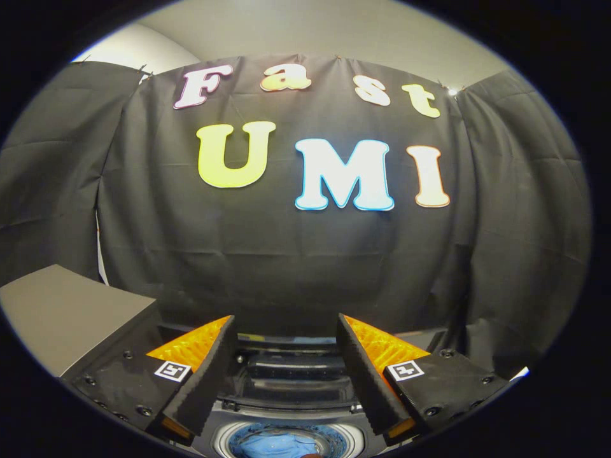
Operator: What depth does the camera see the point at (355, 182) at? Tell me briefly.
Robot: The point at (355, 182) lies at roughly 71.2 cm from the camera.
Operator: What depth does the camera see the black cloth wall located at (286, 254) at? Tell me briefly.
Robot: The black cloth wall located at (286, 254) lies at roughly 72.0 cm from the camera.
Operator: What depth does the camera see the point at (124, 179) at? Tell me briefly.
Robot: The point at (124, 179) lies at roughly 60.0 cm from the camera.
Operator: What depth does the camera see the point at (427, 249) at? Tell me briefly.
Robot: The point at (427, 249) lies at roughly 72.6 cm from the camera.
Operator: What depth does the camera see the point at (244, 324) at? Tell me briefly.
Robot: The point at (244, 324) lies at roughly 72.8 cm from the camera.
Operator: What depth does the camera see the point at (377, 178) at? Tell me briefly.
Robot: The point at (377, 178) lies at roughly 71.1 cm from the camera.
